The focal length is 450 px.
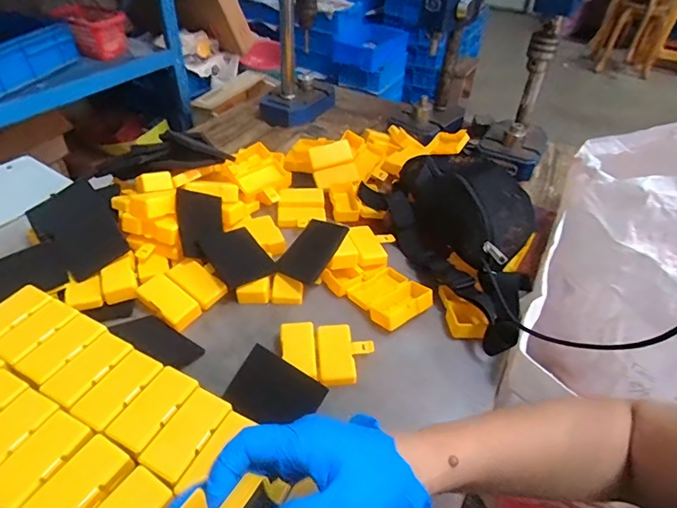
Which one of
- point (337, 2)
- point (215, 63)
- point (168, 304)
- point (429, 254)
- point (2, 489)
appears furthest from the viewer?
point (337, 2)

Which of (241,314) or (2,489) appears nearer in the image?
(2,489)

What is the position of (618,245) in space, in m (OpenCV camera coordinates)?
(0.407, -0.012, 0.651)

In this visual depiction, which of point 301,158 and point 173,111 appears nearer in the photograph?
point 301,158

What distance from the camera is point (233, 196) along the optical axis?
0.71 metres

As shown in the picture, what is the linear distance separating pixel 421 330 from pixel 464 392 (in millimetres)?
94

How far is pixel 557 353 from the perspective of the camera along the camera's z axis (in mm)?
781

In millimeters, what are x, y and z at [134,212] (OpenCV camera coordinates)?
(-282, -57, 620)

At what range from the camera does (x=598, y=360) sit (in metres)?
0.74

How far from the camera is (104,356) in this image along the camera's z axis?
45.6 centimetres

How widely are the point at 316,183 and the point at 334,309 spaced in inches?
11.68

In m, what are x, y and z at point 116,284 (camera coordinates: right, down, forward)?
(-0.296, 0.041, 0.595)

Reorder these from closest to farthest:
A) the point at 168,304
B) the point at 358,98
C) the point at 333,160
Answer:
the point at 168,304 < the point at 333,160 < the point at 358,98

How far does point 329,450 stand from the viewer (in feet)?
0.83

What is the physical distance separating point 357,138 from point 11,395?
2.153ft

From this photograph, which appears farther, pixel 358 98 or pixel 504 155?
pixel 358 98

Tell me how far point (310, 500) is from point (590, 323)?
63.8 cm

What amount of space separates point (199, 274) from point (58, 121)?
1.42m

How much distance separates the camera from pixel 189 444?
0.40m

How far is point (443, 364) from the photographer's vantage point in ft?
1.80

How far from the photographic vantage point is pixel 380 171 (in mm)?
853

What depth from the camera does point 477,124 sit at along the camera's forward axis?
101.4 cm

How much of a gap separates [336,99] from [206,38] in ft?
2.57
